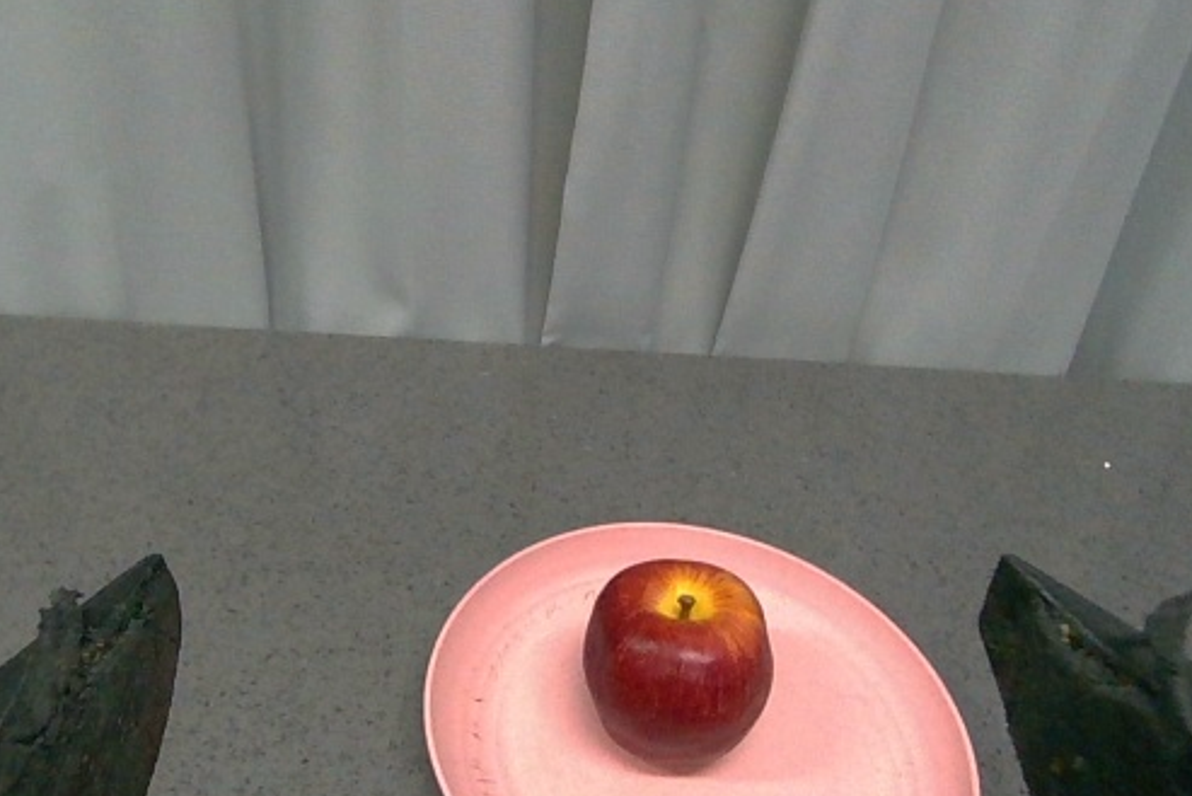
In reality, the apple is 0.073 m wide.
The distance between the camera and the apple comes out to 0.365 m.
